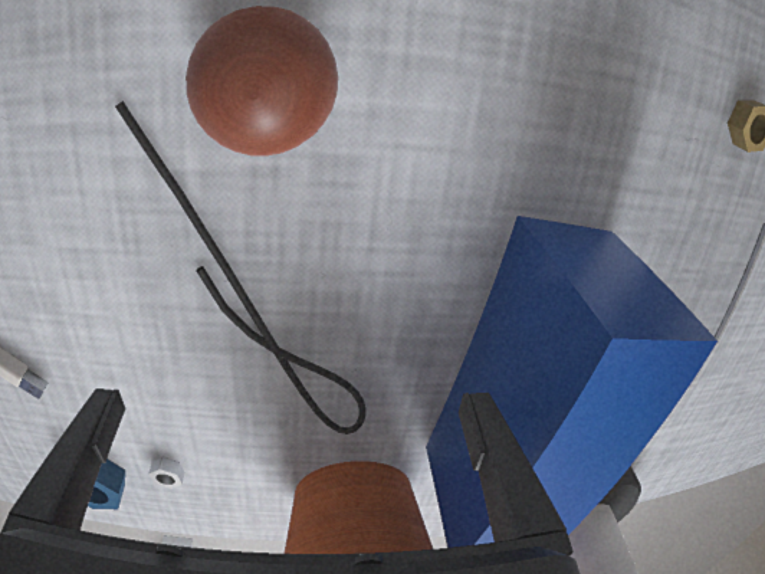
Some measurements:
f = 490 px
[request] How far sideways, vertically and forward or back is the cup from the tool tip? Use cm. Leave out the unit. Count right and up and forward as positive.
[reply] [2.4, -10.7, 3.0]
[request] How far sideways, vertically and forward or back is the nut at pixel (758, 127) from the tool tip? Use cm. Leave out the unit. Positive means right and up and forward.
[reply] [19.0, 6.9, 6.3]
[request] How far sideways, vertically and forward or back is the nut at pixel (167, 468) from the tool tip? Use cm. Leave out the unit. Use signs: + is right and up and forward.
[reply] [-7.1, -11.1, 5.4]
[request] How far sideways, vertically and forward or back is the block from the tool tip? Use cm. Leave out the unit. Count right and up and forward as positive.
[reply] [7.7, 0.5, 0.4]
